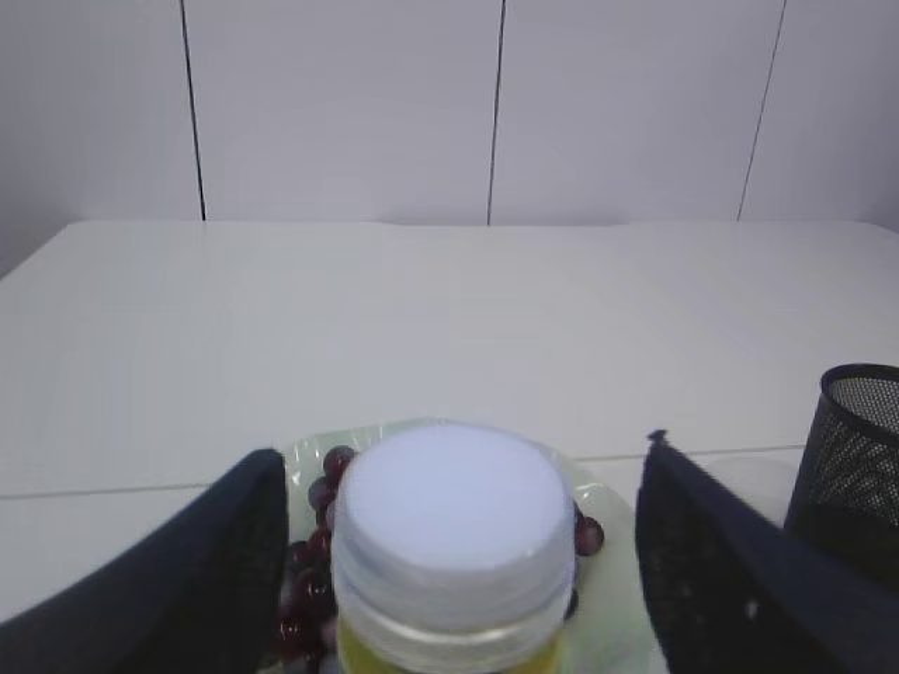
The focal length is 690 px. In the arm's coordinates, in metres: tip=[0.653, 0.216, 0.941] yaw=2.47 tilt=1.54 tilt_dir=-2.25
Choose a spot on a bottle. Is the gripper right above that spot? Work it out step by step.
Bottle: pixel (454, 546)
Going straight down, the gripper lands at: (463, 495)
Offset right in the picture ≈ -0.002 m
Offset up in the picture ≈ -0.017 m
Picture right, in the arm's axes = (cos(yaw), sin(yaw)) = (cos(2.47), sin(2.47)) = (-0.783, 0.622)
Picture up, in the arm's axes = (-sin(yaw), cos(yaw)) = (-0.622, -0.783)
Move = offset right × picture right + offset up × picture up = -0.002 × (-0.783, 0.622) + (-0.017) × (-0.622, -0.783) = (0.012, 0.012) m
Target = tip + move = (0.653, 0.216) + (0.012, 0.012) = (0.665, 0.228) m
Length of the move = √(0.012² + 0.012²) = 0.017 m
Lined up (within 0.02 m)? 0.017 < 0.02, so yes
